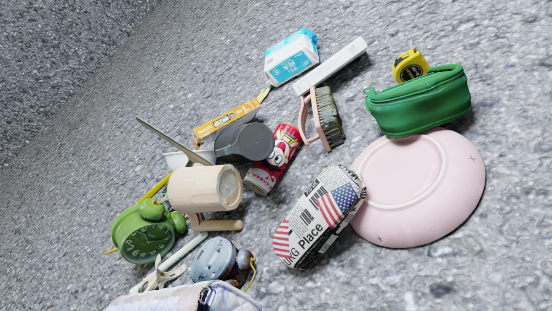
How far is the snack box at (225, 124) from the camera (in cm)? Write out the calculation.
Edges: (192, 144), (260, 103)
True span ≈ 16.8 cm
Span in pixels = sqrt((260 - 192)^2 + (144 - 103)^2) = 79 px
Focal length ≈ 400 px
Distance from the camera = focal length * true span / span in pixels = 400 * 16.8 / 79 = 85.1 cm
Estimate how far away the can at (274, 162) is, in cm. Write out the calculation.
Edges: (295, 126), (253, 190)
True span ≈ 14.0 cm
Span in pixels = sqrt((295 - 253)^2 + (190 - 126)^2) = 77 px
Distance from the camera = focal length * true span / span in pixels = 400 * 14.0 / 77 = 72.7 cm
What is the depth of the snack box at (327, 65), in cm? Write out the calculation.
Edges: (295, 92), (365, 41)
True span ≈ 16.9 cm
Span in pixels = sqrt((365 - 295)^2 + (92 - 41)^2) = 87 px
Distance from the camera = focal length * true span / span in pixels = 400 * 16.9 / 87 = 77.7 cm
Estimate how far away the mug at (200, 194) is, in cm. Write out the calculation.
Edges: (167, 196), (242, 196)
True span ≈ 13.1 cm
Span in pixels = 242 - 167 = 75 px
Distance from the camera = focal length * true span / span in pixels = 400 * 13.1 / 75 = 69.9 cm
